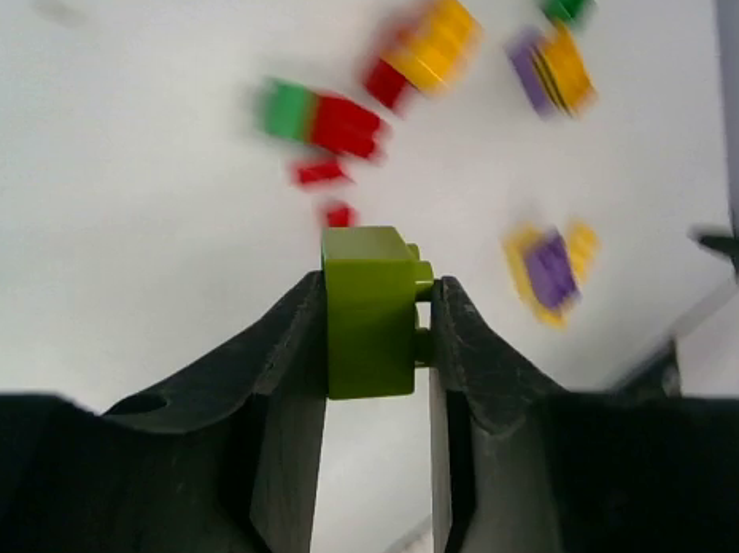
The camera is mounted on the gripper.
(1) Would you say the purple brick at (549, 264) is wider than 15 mm?
Solution: Yes
(2) how far is it the green brick at (290, 104) to the purple brick at (549, 264)
(Unit: mm) No need to be exact. Digits only.
Solution: 249
(3) check: width of the green brick at (290, 104) < 10 mm?
Solution: No
